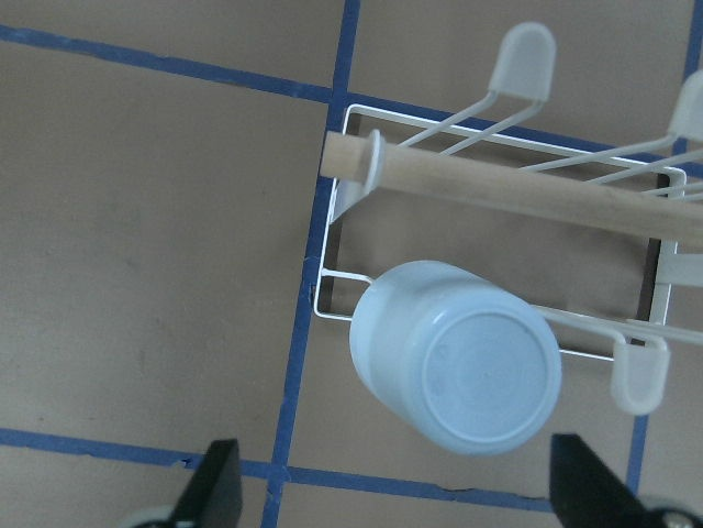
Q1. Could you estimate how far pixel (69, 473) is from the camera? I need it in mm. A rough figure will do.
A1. 305

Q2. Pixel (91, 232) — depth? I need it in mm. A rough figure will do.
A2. 306

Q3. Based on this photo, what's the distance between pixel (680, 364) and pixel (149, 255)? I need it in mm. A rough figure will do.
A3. 356

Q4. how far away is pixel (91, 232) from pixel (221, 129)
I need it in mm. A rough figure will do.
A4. 100

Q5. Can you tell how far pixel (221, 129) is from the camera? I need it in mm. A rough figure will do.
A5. 314

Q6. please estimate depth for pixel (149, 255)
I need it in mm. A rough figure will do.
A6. 310

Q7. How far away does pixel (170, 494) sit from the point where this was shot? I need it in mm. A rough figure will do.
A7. 312

